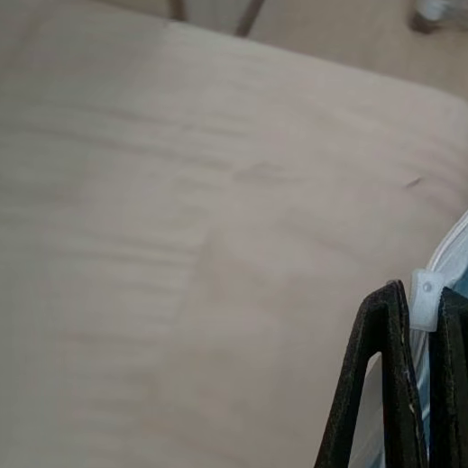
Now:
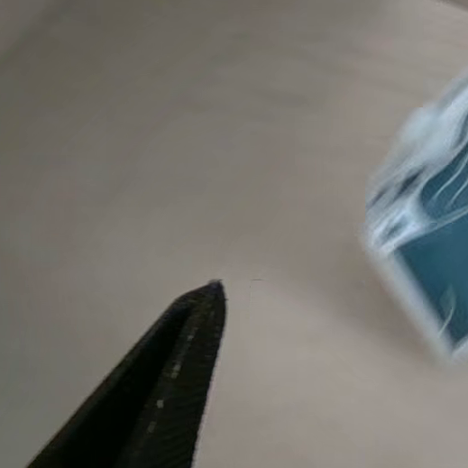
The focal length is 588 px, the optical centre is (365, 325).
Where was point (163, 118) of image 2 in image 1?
out of view
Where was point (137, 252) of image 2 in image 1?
out of view
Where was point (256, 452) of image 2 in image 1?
out of view
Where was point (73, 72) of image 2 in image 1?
out of view
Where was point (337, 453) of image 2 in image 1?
out of view
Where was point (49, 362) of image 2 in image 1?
out of view
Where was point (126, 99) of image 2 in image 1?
out of view
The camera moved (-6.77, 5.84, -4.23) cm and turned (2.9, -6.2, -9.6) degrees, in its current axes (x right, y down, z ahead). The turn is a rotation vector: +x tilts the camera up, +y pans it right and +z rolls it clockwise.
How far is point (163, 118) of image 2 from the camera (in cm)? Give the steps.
Same point in image 1: out of view, so can't triangulate
Depth ≈ 31.4 cm
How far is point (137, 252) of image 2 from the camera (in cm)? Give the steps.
Same point in image 1: out of view, so can't triangulate
Depth ≈ 27.7 cm
